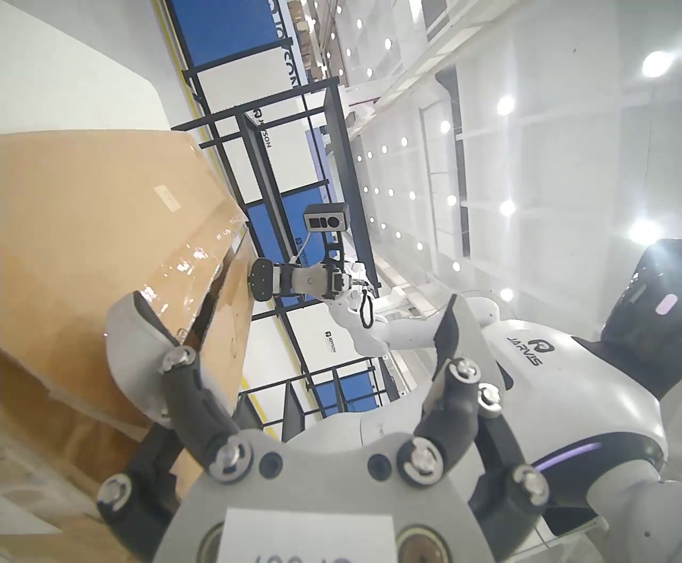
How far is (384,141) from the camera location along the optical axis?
567.7cm

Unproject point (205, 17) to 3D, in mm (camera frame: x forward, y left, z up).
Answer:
(2208, 1139, 2547)

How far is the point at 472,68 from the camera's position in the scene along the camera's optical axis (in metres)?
3.719

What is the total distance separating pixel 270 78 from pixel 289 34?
19.55 inches

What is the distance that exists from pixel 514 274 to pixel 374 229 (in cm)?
340.0

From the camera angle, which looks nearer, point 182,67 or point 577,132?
point 182,67

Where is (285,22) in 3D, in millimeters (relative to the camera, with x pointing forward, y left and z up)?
(2367, 404, 2618)

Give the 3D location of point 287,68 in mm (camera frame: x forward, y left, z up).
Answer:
(2487, 385, 2202)

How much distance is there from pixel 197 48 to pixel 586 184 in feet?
16.062

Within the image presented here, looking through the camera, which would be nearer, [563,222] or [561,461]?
[561,461]

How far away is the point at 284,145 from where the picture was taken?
9.011ft

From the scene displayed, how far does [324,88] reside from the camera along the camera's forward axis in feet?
2.705

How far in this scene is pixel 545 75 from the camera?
303.0 centimetres

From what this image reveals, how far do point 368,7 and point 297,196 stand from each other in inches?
162.88

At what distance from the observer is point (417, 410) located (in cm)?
43.1

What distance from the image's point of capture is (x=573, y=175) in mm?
3232

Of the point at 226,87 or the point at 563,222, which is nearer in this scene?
the point at 226,87

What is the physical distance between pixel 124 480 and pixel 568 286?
5326 mm

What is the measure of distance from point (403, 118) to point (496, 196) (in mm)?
2468

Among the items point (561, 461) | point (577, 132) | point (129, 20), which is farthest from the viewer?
point (577, 132)

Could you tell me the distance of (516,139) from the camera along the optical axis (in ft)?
11.890

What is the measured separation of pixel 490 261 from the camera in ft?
15.770

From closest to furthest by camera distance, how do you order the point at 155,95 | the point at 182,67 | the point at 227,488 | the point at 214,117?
the point at 227,488
the point at 155,95
the point at 214,117
the point at 182,67
